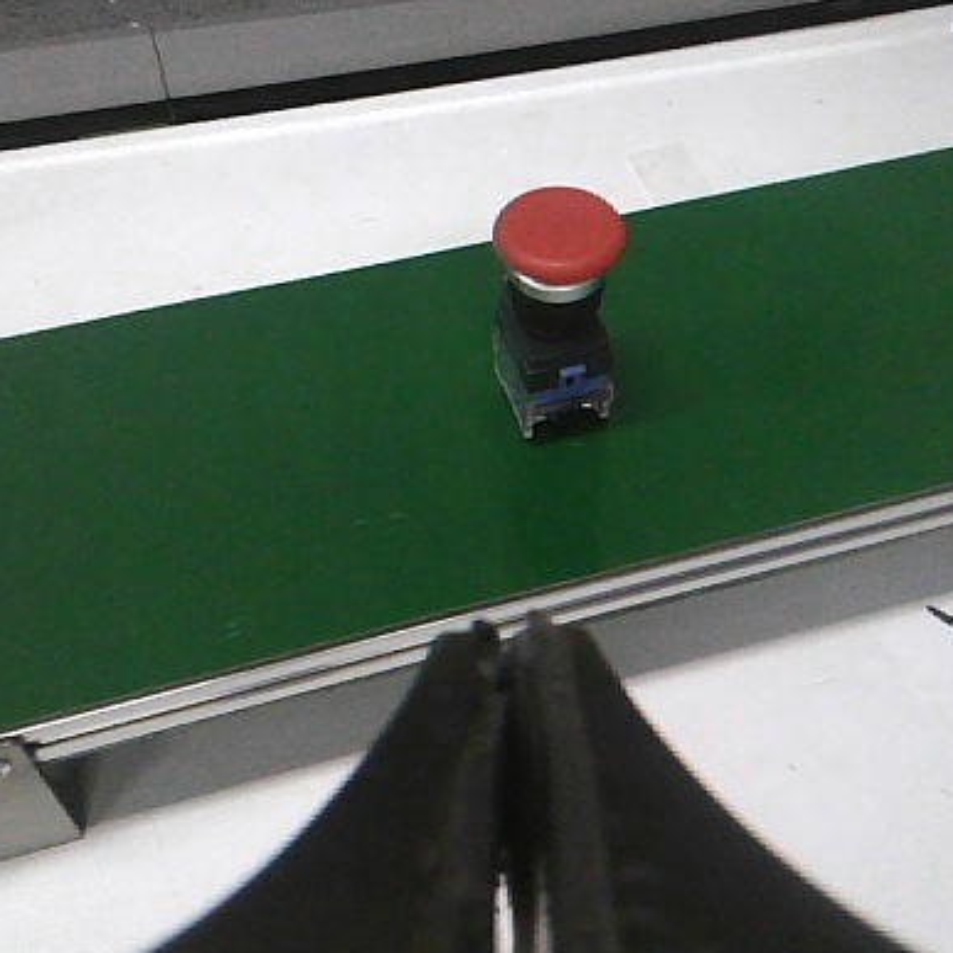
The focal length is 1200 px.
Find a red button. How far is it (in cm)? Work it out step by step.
Position in the image: (560, 235)
Edges: (493, 236), (626, 236)
Apparent span = 626 - 493 = 133 px
Physical span: about 3.6 cm
Depth = focal length * physical span / apparent span = 1200 * 3.6 / 133 = 32.5 cm
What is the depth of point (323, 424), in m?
0.389
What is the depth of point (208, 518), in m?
0.366
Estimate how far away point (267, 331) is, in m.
0.416
